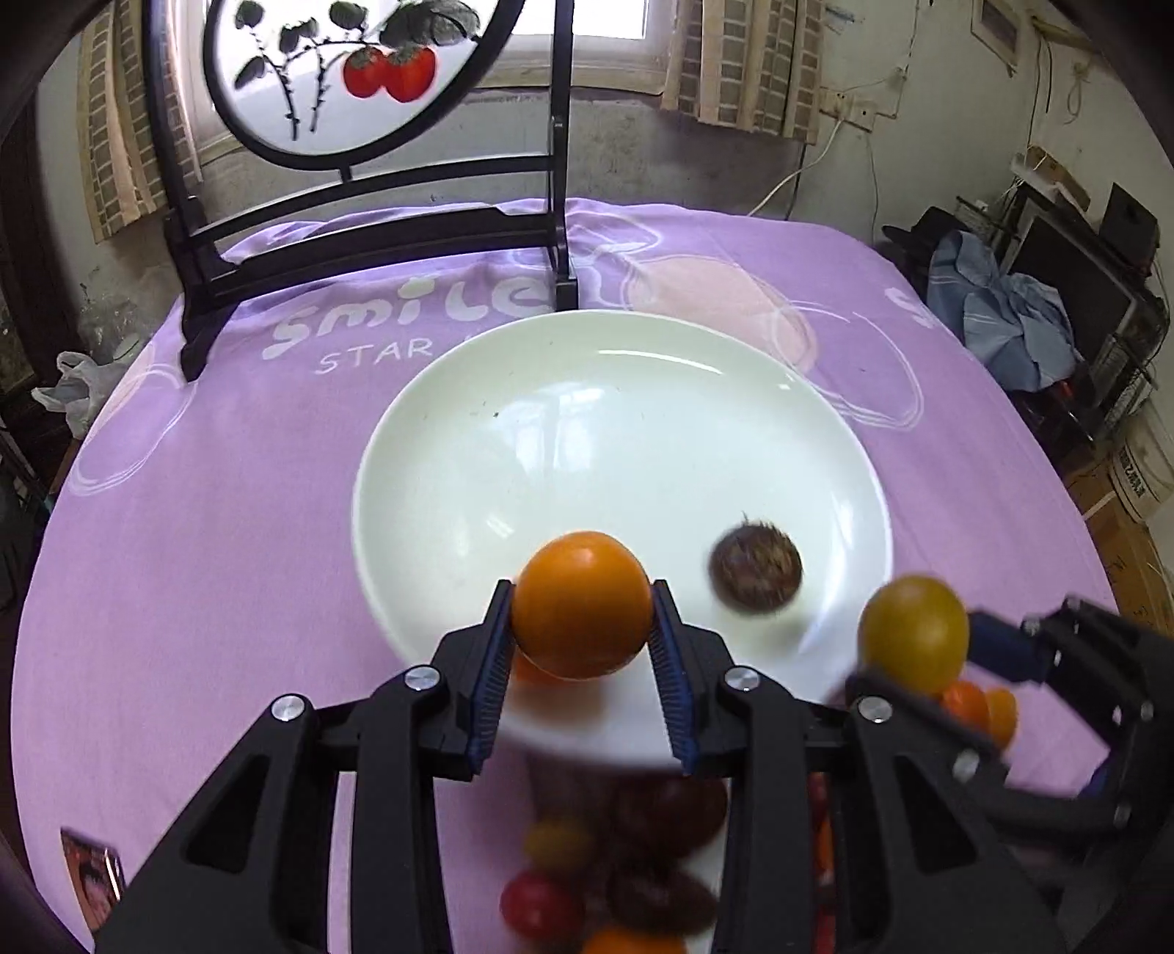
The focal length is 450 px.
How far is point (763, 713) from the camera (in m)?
0.066
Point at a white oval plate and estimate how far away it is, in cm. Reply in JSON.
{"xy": [654, 432], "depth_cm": 25.0}
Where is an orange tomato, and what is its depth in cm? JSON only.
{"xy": [580, 614], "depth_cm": 10.0}
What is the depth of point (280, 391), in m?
0.257
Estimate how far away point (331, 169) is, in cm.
25.1
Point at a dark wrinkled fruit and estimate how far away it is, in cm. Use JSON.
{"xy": [756, 568], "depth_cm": 17.6}
